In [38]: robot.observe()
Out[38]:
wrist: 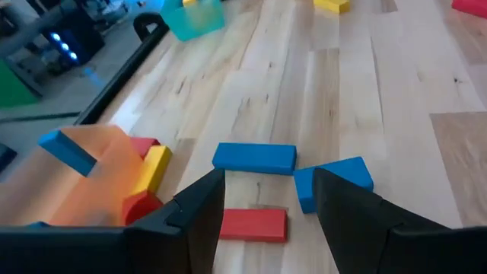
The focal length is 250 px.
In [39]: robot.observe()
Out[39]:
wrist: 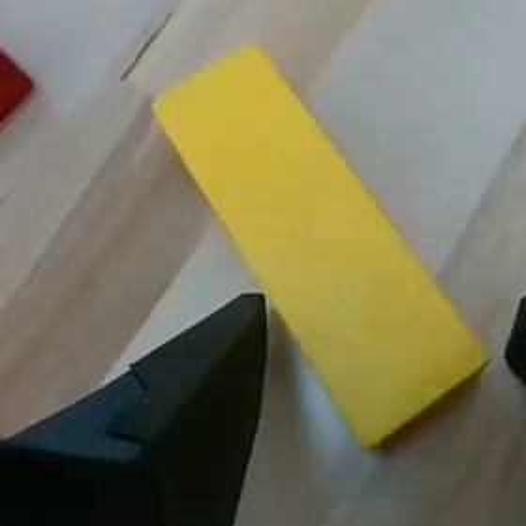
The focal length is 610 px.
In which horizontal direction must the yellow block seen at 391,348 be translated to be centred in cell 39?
Left
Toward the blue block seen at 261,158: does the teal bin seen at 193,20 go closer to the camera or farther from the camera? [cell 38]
Closer
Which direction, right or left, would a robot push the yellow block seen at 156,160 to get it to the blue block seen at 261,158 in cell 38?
Right
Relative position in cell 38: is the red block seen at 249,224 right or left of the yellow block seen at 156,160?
Right
